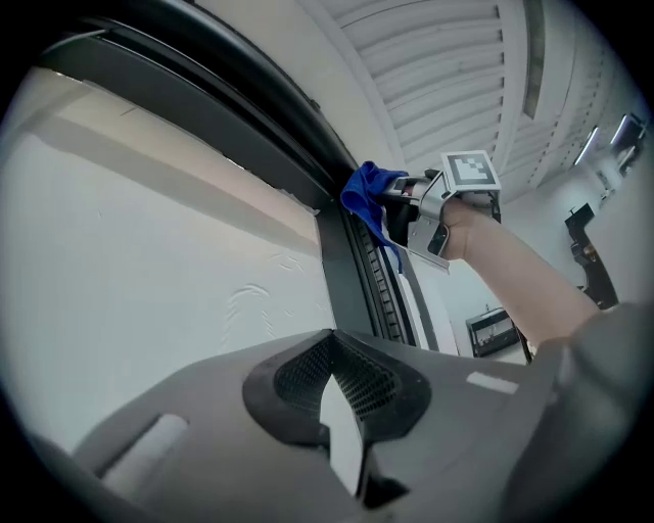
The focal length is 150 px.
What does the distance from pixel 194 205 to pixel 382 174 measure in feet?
0.804

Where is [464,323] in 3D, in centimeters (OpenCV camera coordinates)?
(244.5, 119.0, 209.8)

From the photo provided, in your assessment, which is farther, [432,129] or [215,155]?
[432,129]

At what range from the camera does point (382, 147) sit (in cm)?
104.7

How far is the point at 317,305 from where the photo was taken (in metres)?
0.201

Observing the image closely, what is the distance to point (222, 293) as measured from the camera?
10.7 cm

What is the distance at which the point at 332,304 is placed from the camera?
0.224m

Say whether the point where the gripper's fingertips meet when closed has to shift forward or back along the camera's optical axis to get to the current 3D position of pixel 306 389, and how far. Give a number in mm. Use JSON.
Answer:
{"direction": "back", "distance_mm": 36}

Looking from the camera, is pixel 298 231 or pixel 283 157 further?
pixel 298 231

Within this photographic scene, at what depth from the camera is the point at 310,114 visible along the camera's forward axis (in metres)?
0.135

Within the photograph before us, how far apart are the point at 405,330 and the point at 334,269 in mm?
137

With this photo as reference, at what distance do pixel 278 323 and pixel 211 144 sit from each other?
218 millimetres

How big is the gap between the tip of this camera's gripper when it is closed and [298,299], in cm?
8.0

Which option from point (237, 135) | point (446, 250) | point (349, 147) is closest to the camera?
point (237, 135)

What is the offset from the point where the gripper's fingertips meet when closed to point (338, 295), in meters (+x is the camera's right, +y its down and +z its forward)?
(0.008, 0.004, 0.114)

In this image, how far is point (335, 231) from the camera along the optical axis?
0.847 ft

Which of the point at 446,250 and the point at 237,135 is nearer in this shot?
the point at 237,135

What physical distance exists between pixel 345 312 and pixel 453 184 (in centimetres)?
21.3

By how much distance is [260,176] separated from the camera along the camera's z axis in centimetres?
19.1

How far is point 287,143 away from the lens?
0.498 ft

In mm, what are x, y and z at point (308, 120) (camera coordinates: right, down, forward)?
(-22, -154, 138)

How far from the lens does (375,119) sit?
0.821 meters

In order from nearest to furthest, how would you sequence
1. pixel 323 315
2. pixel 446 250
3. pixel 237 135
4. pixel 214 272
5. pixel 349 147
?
pixel 214 272, pixel 237 135, pixel 446 250, pixel 323 315, pixel 349 147

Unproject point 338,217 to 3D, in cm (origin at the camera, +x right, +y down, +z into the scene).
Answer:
(1.9, -7.0, 26.2)

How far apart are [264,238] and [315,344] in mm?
128

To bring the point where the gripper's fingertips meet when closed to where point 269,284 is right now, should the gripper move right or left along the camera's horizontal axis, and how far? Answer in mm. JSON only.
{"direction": "left", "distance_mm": 68}
